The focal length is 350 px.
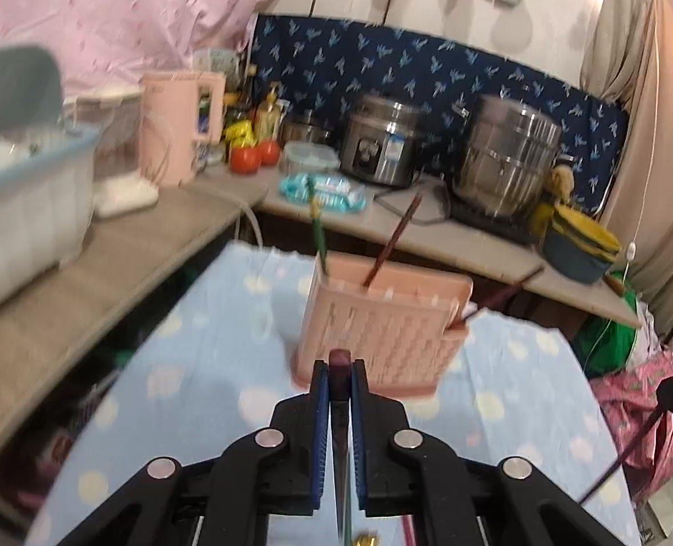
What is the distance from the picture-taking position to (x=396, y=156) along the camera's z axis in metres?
0.968

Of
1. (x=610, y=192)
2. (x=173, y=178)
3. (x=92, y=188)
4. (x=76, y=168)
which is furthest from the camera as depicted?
(x=610, y=192)

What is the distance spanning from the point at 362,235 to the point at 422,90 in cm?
69.0

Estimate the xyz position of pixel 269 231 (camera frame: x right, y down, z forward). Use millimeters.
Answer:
(-179, -112, 928)

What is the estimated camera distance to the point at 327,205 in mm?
807

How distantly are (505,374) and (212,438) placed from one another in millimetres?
422

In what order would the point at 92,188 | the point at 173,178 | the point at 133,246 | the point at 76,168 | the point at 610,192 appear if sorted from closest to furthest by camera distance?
1. the point at 76,168
2. the point at 92,188
3. the point at 133,246
4. the point at 173,178
5. the point at 610,192

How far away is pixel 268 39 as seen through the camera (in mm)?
1111

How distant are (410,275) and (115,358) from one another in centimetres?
37.3

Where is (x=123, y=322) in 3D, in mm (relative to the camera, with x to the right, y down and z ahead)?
(-268, 62, 382)

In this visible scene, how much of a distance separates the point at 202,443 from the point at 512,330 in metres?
0.547

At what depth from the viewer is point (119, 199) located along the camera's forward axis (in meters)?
0.542

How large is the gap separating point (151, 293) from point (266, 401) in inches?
8.73

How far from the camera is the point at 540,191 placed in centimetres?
88.1

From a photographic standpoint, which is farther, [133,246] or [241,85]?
[241,85]

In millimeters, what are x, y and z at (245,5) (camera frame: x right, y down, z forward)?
(-312, -921, 925)

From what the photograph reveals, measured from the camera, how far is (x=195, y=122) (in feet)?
2.180

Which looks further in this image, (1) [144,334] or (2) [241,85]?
(2) [241,85]

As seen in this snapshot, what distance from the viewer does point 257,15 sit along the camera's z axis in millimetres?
1058

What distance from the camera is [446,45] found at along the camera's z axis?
0.985 metres

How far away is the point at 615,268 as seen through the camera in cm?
93.7

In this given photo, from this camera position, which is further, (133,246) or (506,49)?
(506,49)

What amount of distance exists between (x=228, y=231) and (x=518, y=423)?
0.581 metres
